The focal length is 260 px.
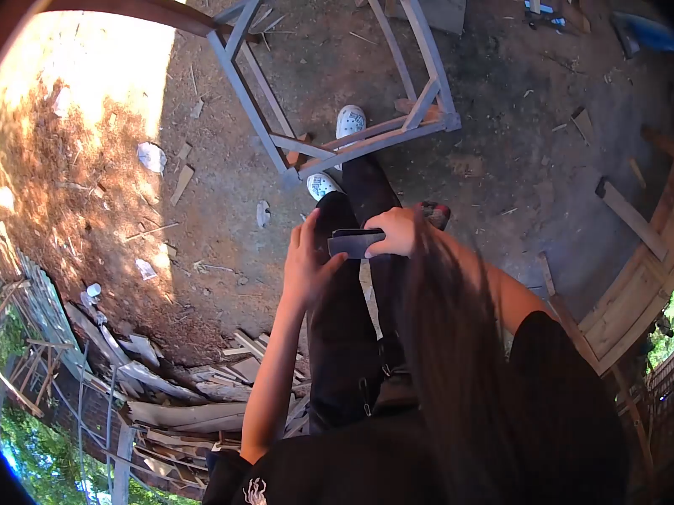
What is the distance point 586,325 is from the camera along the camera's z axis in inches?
50.55

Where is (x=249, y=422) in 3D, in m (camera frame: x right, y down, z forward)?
(-0.118, 0.222, 0.273)

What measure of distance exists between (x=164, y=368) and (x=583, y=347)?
3221 millimetres

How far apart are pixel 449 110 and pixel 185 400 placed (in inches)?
103.63

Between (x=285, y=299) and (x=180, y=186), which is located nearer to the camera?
(x=285, y=299)

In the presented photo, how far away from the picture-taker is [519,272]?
1.335 metres

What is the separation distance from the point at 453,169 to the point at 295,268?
34.73 inches

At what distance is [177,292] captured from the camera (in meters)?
1.281

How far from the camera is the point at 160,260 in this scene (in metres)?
1.131

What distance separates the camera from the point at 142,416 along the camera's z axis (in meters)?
1.375

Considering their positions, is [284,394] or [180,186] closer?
[284,394]

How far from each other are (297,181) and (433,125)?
30.4 cm

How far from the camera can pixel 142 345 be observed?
1442mm

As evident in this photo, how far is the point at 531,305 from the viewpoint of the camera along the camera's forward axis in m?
0.241

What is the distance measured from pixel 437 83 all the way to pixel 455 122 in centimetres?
9.2

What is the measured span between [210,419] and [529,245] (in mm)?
2697

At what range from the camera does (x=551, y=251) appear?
1254 millimetres

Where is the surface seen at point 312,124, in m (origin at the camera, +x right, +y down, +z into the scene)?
(-0.090, -0.451, 0.834)

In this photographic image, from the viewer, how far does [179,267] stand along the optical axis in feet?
3.822

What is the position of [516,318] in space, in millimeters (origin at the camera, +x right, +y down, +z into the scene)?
(208, 77, 242)
